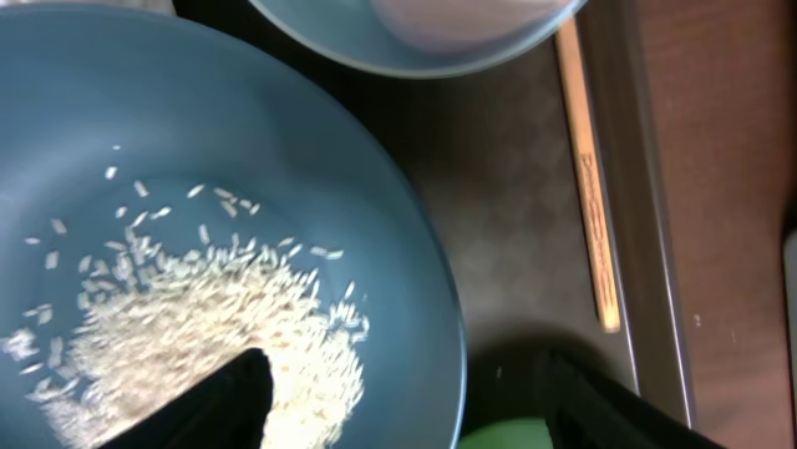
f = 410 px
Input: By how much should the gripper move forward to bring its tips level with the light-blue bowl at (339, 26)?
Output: 2.2 inches along the approach axis.
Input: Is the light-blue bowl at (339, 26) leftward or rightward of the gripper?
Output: That's left.
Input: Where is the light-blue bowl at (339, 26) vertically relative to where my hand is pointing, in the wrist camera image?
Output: Moving 2.9 inches up aligns it.
